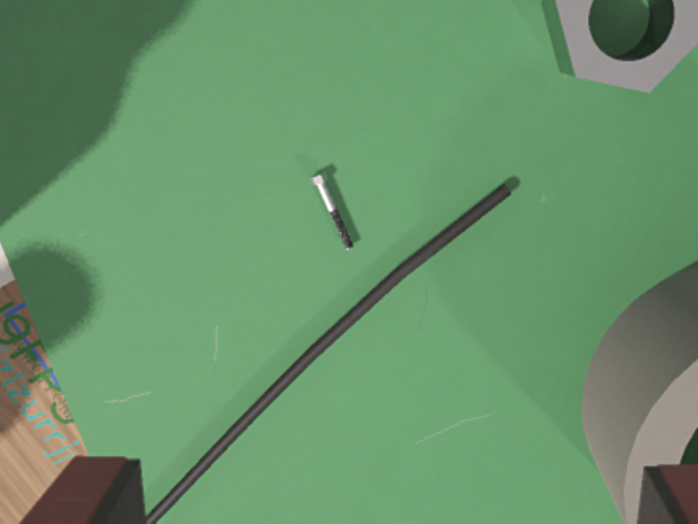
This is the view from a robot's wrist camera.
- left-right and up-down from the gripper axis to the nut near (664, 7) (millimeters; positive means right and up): [78, 70]
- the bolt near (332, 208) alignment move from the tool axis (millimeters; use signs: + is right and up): [-20, 7]
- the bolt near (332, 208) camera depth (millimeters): 234
